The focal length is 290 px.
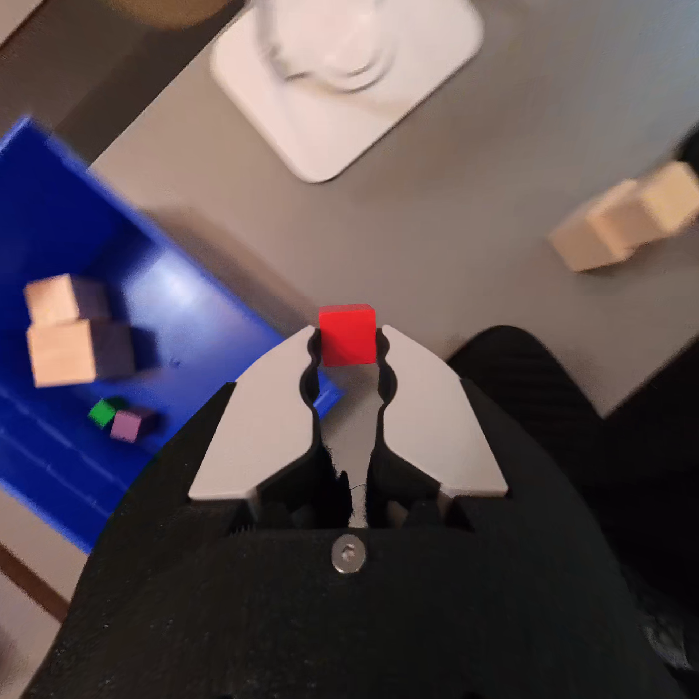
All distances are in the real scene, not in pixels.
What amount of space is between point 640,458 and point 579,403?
0.457 feet

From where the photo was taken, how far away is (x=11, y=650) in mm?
317

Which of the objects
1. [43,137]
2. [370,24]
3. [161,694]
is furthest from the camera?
[370,24]

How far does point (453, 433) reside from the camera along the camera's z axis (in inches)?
3.00

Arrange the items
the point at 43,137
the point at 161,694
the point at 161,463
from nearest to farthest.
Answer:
the point at 161,694 < the point at 161,463 < the point at 43,137

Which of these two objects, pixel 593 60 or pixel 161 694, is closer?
pixel 161 694

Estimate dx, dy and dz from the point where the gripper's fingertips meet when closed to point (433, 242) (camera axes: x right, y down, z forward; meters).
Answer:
(0.088, -0.103, 0.161)

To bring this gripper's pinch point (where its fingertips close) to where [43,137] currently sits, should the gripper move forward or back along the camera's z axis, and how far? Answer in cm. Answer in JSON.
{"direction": "forward", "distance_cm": 5.8}

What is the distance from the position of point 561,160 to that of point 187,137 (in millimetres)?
380

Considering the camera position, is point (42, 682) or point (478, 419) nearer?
point (42, 682)

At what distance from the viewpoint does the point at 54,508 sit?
0.22m

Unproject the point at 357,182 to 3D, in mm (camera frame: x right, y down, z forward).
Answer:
(8, -171, 300)

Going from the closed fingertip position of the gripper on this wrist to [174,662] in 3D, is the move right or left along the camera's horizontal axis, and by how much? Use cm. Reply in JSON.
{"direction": "left", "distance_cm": 2.3}

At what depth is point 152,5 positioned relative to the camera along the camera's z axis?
5.30 inches

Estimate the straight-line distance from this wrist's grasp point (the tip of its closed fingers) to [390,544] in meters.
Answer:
0.10

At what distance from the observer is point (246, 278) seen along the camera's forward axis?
306 millimetres

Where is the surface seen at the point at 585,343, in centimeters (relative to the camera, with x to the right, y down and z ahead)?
(25.4, -0.6, 31.6)

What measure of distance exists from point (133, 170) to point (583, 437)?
1.752ft

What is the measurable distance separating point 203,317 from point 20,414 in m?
0.17

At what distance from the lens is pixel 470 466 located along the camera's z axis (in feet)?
0.22

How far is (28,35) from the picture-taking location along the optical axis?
0.930 feet

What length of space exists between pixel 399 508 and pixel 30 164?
429mm

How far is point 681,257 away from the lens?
0.31 metres

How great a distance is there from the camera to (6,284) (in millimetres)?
256

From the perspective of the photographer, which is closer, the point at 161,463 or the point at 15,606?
the point at 161,463

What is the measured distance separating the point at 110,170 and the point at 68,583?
445 millimetres

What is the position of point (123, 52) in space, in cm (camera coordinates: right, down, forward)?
(-22.1, -28.9, 28.6)
